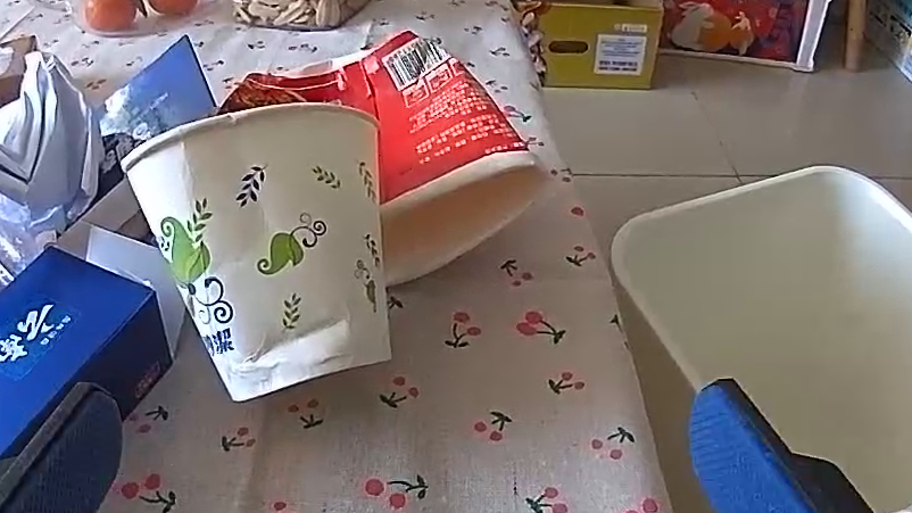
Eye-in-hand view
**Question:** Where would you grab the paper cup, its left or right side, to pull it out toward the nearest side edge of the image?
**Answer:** left

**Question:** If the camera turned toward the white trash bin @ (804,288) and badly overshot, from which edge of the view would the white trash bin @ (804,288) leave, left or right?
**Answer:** left

